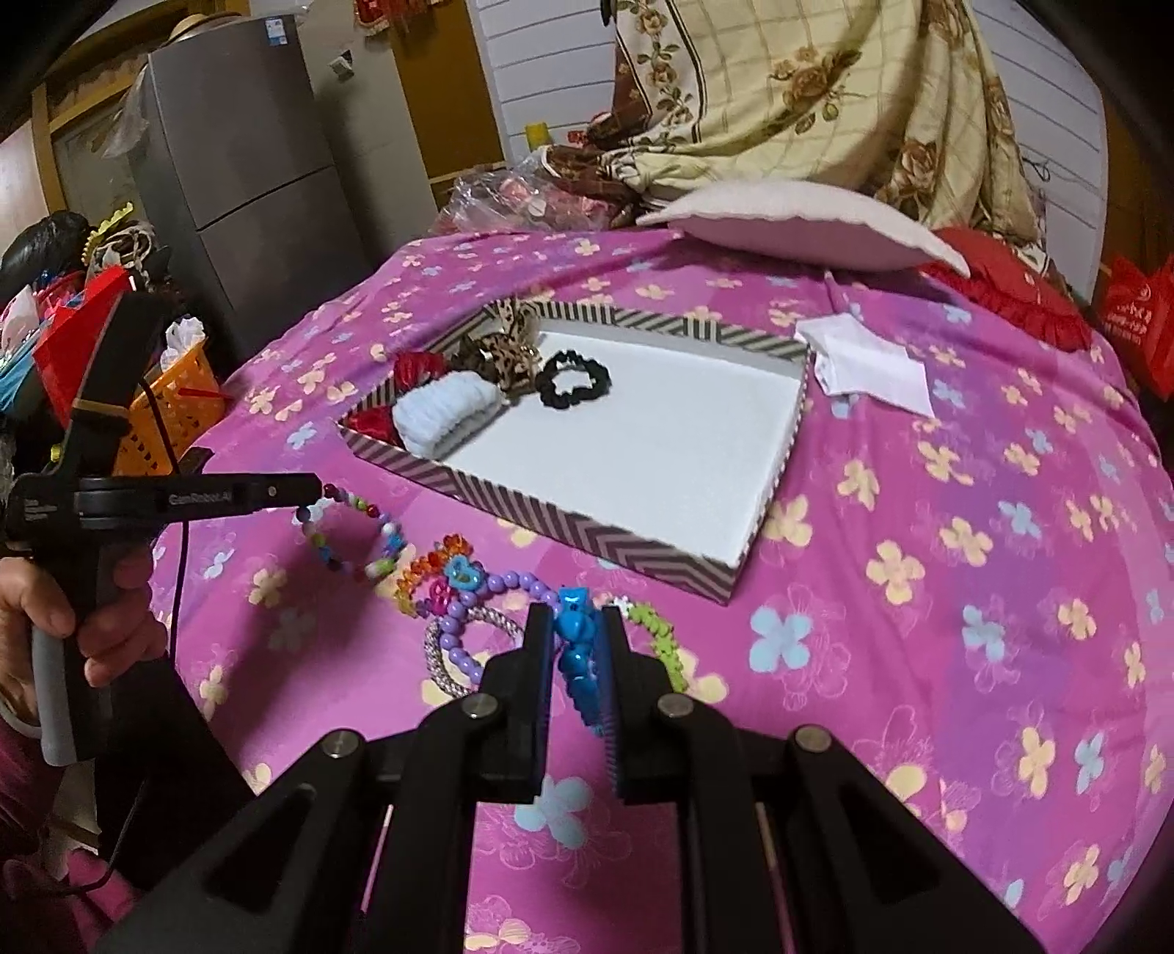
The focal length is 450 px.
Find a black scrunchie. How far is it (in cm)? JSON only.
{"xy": [569, 359], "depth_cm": 38.4}
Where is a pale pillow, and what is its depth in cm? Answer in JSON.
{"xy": [797, 220], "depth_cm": 40.5}
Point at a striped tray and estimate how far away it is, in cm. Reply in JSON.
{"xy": [706, 577], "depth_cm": 20.9}
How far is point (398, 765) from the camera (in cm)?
6.6
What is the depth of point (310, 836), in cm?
4.3
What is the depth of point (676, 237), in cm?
59.9
